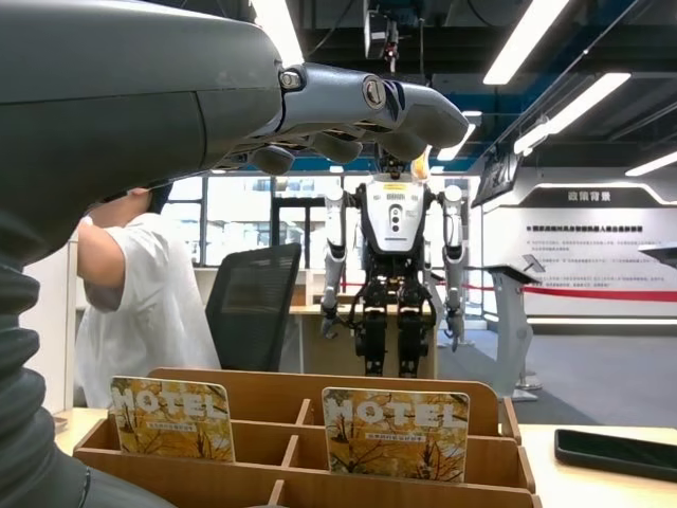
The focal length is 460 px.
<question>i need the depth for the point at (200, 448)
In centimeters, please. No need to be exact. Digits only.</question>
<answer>19</answer>
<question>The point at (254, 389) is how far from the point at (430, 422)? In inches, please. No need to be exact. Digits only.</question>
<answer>4</answer>
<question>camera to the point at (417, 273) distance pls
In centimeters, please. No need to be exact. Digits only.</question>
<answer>185</answer>
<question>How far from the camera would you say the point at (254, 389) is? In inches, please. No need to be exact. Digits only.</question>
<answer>9</answer>
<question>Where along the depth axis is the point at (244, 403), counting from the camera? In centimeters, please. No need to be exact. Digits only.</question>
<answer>24</answer>
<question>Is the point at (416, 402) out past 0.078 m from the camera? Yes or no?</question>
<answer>yes</answer>
